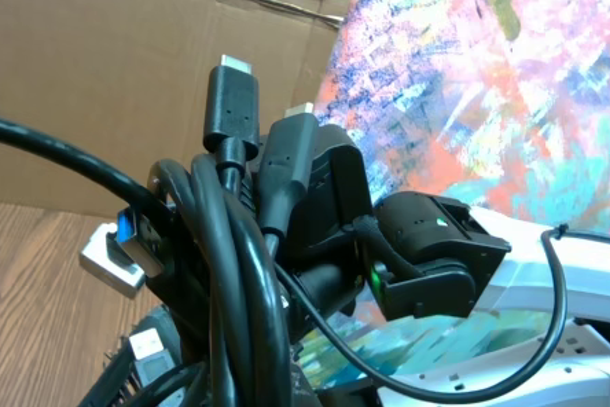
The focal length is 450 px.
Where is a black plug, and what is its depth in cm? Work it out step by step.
Pixel: (285, 165)
Edges: (259, 174), (306, 182)
Size in pixels = √((306 − 259)² + (182 − 174)²) = 48 px
Actual size ≈ 2.4 cm
Depth = focal length × actual size / size in pixels = 450 × 2.4 / 48 = 22.5 cm
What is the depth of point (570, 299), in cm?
31.6
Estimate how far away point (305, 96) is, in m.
0.787
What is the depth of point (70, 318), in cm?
61.1
